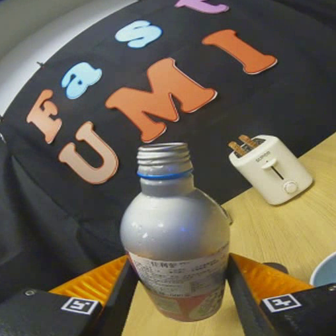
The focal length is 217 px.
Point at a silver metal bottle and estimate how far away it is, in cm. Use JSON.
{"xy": [175, 235], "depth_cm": 10.0}
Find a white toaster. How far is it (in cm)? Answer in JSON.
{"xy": [272, 168], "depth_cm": 41.4}
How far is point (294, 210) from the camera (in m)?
0.37
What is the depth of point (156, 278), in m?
0.11
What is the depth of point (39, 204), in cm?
93.8
